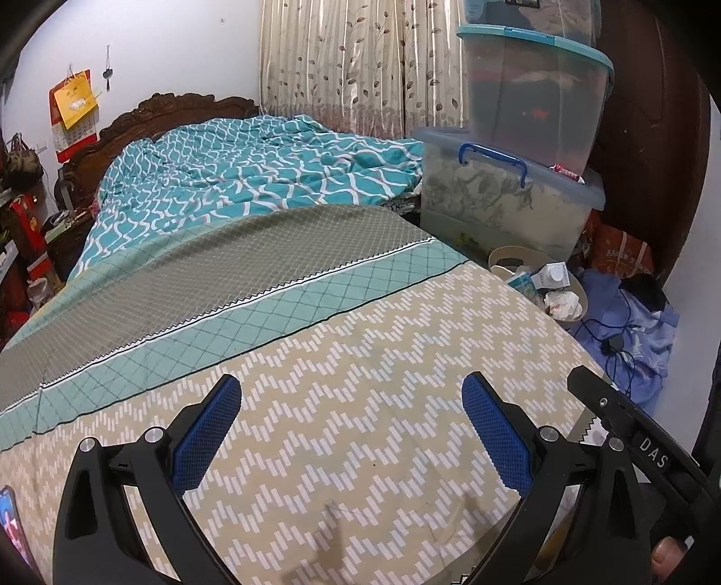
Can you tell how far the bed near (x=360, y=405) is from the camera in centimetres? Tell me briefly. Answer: About 24.0 cm from the camera.
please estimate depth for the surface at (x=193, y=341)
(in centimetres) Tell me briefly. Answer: Somewhere near 29.2 cm.
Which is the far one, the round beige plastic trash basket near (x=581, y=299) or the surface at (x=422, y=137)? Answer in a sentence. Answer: The more distant is the surface at (x=422, y=137).
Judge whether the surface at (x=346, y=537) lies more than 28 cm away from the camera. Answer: No.
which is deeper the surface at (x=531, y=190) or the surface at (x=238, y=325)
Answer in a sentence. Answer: The more distant is the surface at (x=531, y=190).
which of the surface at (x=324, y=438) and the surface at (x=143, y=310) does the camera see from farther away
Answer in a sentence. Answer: That would be the surface at (x=143, y=310).
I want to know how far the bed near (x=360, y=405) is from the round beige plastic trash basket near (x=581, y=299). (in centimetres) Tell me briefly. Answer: roughly 46.5 cm
